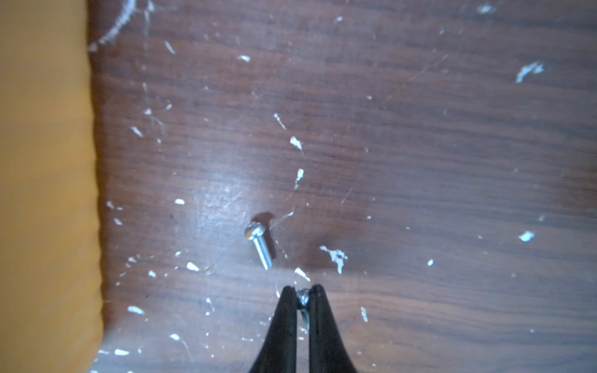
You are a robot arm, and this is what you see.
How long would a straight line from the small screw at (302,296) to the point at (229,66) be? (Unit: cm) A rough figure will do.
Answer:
10 centimeters.
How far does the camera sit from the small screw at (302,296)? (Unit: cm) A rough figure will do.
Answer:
10 centimeters.
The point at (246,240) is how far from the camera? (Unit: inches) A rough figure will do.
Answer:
4 inches.
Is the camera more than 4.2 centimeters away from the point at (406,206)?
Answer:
Yes.
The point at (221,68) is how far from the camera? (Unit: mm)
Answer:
80 millimeters.
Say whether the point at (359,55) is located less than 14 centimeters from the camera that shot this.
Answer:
Yes.
